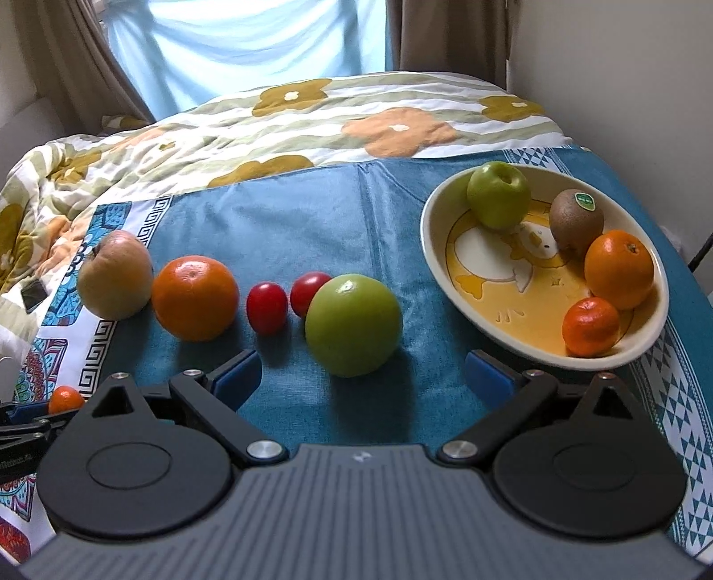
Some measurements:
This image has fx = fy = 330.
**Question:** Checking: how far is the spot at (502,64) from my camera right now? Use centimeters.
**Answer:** ~114.4 cm

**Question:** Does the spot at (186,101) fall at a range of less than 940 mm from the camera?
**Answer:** No

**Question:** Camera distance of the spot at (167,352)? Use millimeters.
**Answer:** ~212 mm

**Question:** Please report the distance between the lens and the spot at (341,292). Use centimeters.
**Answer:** ~17.3 cm

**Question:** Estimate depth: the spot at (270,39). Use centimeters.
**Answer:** ~118.6 cm

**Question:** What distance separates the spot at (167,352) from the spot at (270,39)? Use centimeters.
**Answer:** ~150.9 cm

